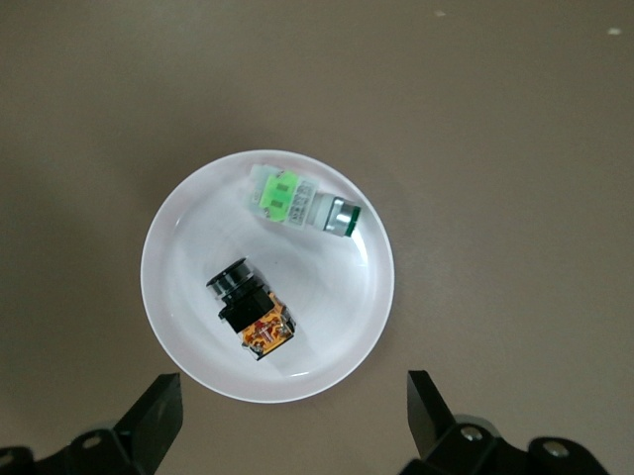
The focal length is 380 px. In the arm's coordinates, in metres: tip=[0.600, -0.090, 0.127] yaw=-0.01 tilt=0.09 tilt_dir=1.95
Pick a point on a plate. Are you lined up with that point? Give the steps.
Plate: at (333, 281)
Going straight down, the gripper lands at: (309, 310)
Error right in the image ≈ 0.018 m
Error up in the image ≈ 0.023 m
Image right, in the arm's axes = (cos(yaw), sin(yaw)) = (cos(-0.01), sin(-0.01)) = (1.000, -0.010)
Image up, in the arm's axes = (-sin(yaw), cos(yaw)) = (0.010, 1.000)
Move = error right × image right + error up × image up = 0.018 × (1.000, -0.010) + 0.023 × (0.010, 1.000) = (0.018, 0.023) m
New position = tip + move = (0.600, -0.090) + (0.018, 0.023) = (0.618, -0.067) m
Length of the move = √(0.018² + 0.023²) = 0.029 m
Lined up (within 0.02 m)? 0.029 ≥ 0.02, so no
